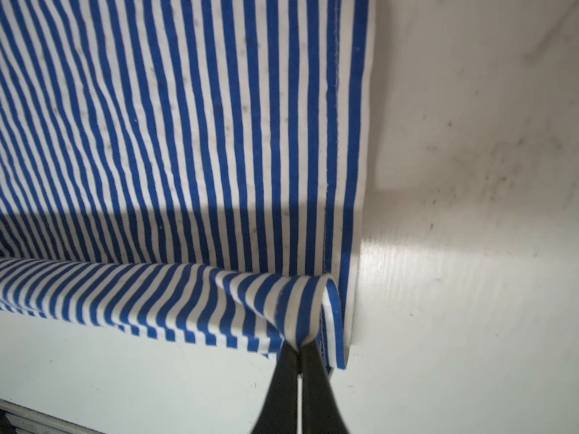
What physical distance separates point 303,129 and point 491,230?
0.300 ft

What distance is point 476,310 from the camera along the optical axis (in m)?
0.12

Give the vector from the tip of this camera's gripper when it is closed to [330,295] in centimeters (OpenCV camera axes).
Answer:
(1.8, -1.2, 2.4)

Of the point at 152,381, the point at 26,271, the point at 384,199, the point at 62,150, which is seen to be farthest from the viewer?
the point at 152,381

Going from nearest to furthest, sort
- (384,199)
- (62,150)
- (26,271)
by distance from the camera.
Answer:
(384,199) → (62,150) → (26,271)

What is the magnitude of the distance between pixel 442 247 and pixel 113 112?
0.558ft

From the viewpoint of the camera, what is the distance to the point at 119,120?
0.402 feet

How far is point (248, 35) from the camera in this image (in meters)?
0.10

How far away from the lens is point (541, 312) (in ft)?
0.36

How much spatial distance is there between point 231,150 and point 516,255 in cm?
13.5

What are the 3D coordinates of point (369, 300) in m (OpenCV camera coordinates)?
(0.044, 0.042, 0.131)

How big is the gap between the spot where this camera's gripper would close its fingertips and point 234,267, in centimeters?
5.7

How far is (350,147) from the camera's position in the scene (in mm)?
102

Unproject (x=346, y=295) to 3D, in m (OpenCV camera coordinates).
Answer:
(0.031, 0.039, 0.130)

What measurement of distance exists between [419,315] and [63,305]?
0.650ft

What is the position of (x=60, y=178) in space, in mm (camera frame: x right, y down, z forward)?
(-132, -21, 144)

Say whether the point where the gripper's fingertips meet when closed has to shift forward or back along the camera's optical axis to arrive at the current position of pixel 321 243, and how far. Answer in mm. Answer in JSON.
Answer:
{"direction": "forward", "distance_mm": 25}

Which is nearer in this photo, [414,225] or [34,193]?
[414,225]

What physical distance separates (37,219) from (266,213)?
156mm

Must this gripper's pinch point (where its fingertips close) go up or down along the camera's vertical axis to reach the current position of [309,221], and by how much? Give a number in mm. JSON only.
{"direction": "up", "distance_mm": 46}

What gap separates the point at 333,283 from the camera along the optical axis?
0.384 feet

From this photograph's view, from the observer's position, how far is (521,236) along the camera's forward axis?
3.96 inches

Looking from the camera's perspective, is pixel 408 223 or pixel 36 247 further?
pixel 36 247

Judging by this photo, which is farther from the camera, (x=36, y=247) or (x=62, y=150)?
(x=36, y=247)

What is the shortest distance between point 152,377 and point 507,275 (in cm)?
26.0

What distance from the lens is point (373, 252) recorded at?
4.73 inches

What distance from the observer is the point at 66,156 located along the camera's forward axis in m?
0.14
